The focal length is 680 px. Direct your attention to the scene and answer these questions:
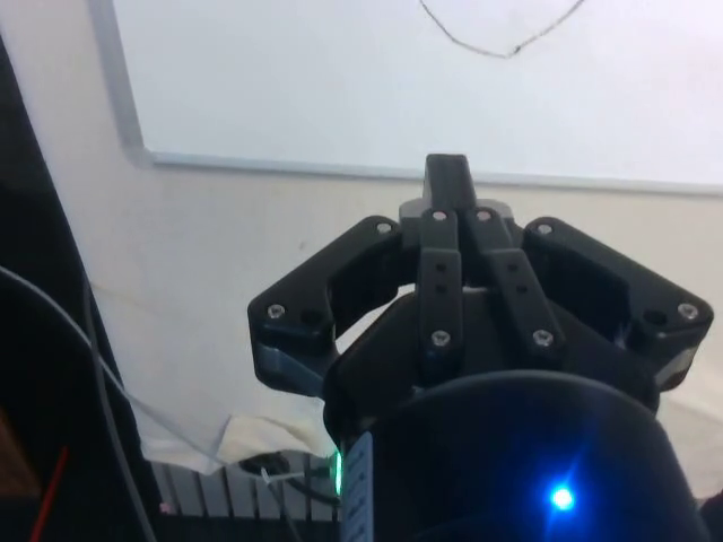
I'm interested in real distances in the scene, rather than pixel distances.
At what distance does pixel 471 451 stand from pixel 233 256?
596 mm

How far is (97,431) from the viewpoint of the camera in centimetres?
115.8

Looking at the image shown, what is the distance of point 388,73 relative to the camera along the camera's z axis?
0.54 metres

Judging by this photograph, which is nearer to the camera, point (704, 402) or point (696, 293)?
point (696, 293)

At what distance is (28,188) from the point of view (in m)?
0.70

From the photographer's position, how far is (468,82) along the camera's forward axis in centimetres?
53.8

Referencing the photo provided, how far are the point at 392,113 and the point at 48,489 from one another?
884mm

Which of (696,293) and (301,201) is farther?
(696,293)

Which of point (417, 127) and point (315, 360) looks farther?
point (417, 127)

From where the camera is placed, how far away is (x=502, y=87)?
540mm

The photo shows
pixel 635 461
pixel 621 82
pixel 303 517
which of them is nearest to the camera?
pixel 635 461

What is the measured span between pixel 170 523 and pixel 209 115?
2.377ft

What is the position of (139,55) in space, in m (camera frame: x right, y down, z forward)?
(-0.173, -0.176, 0.535)

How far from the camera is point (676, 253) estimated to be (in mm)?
654

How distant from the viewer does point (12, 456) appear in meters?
1.02

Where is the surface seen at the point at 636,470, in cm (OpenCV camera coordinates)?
(4.2, 2.9, 10.7)

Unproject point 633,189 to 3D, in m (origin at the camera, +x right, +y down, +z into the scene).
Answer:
(0.236, -0.082, 0.605)

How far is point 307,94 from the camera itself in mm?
549

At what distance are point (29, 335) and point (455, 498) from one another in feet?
3.25

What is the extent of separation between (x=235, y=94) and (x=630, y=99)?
31.3cm

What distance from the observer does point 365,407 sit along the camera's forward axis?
0.13m

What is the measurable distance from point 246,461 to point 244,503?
0.12 metres

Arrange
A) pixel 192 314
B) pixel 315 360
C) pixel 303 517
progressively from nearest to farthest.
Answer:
1. pixel 315 360
2. pixel 192 314
3. pixel 303 517
